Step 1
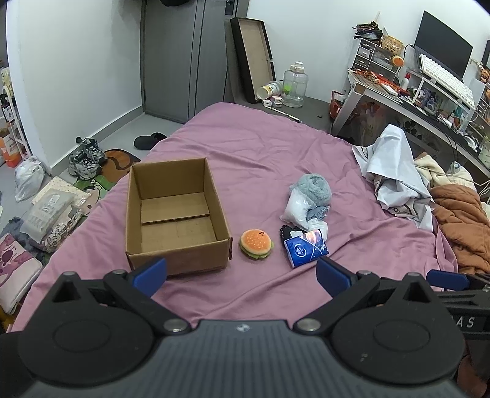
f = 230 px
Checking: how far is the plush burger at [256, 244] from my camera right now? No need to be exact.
40cm.
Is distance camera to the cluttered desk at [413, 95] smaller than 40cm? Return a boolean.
False
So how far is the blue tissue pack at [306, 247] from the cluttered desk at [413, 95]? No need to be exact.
94cm.
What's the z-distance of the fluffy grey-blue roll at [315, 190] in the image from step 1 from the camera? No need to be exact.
45cm.
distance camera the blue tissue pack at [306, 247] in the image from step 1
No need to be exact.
39cm.
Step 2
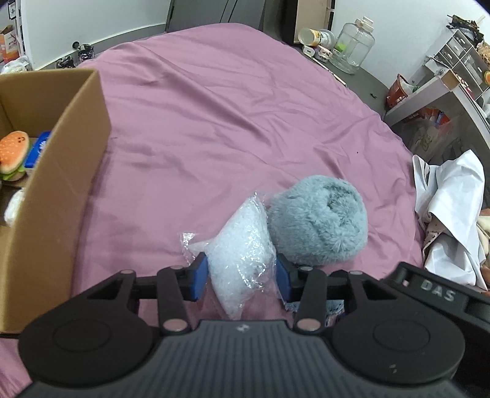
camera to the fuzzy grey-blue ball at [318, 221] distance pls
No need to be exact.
16cm.
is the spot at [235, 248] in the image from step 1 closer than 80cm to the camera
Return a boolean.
True
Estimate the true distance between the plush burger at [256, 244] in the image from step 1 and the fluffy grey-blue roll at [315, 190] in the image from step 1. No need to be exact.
17cm.
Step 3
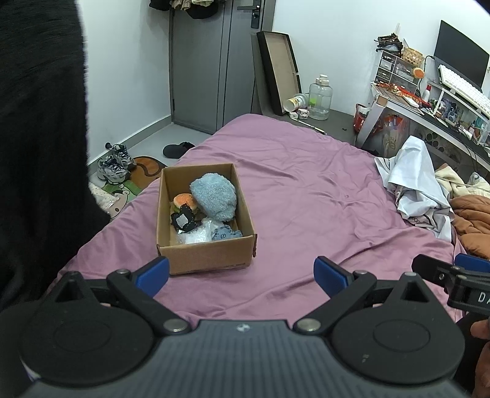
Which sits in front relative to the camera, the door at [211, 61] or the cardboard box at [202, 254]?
The cardboard box.
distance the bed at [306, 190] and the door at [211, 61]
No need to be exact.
123cm.
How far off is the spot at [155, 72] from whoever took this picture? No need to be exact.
136cm.
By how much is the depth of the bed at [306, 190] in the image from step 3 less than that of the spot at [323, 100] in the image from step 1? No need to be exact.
57cm.
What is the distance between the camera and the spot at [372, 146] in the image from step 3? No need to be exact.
97cm.
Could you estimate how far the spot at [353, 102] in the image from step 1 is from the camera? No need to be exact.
72cm.
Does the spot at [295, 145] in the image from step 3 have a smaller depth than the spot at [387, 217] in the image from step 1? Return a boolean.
False
